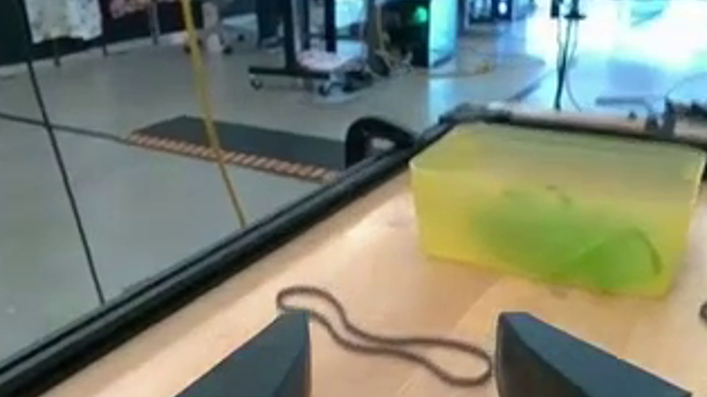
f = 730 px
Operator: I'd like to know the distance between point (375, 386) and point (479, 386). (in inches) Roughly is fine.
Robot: Looks like 2 inches.
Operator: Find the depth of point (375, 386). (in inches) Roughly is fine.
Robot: Its depth is about 15 inches.
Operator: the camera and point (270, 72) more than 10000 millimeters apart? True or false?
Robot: False.
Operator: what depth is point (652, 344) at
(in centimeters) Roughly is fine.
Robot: The camera is 41 centimeters from point (652, 344).
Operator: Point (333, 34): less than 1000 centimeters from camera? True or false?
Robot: True.
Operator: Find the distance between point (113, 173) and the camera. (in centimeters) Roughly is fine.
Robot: About 323 centimeters.
